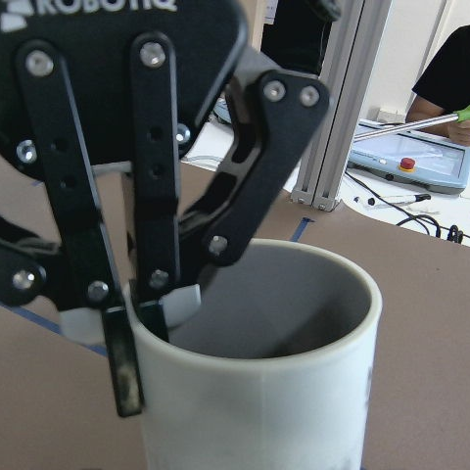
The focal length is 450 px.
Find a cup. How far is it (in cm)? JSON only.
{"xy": [259, 382], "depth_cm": 12.4}
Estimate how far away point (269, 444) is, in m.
0.133
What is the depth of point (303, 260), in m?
0.187
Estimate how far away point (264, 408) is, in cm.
12.7
